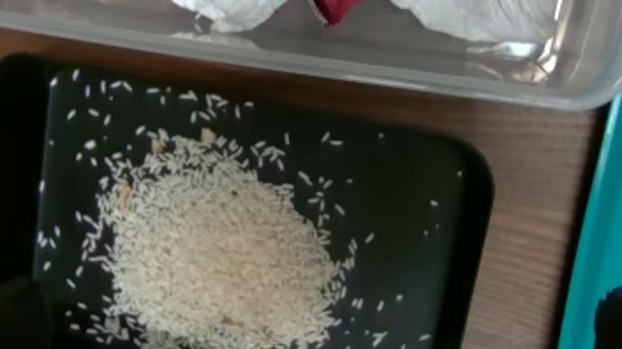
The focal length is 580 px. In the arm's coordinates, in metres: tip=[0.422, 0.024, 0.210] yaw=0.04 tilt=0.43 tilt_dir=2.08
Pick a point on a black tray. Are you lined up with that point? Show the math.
Black tray: at (407, 168)
Going straight down, the gripper lands at: (403, 141)
Error right in the image ≈ 0.002 m
Error up in the image ≈ -0.014 m
Image right, in the arm's axes = (cos(yaw), sin(yaw)) = (cos(0.04), sin(0.04)) = (0.999, 0.040)
Image up, in the arm's axes = (-sin(yaw), cos(yaw)) = (-0.040, 0.999)
Move = error right * image right + error up * image up = 0.002 * (0.999, 0.040) + (-0.014) * (-0.040, 0.999) = (0.003, -0.014) m
Target = tip + move = (0.422, 0.024) + (0.003, -0.014) = (0.425, 0.010) m
Length of the move = sqrt(0.003^2 + (-0.014)^2) = 0.014 m
Lined up (within 0.02 m)? 0.014 < 0.02, so yes
